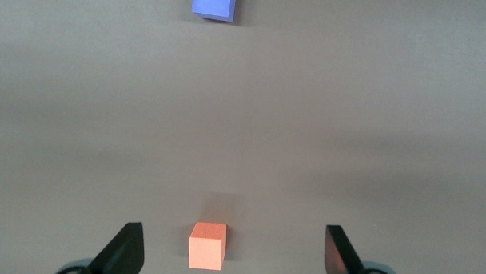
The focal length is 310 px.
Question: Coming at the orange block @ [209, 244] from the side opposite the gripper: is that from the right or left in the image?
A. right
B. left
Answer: B

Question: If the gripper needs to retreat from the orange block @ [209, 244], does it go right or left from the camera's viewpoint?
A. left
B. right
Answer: B

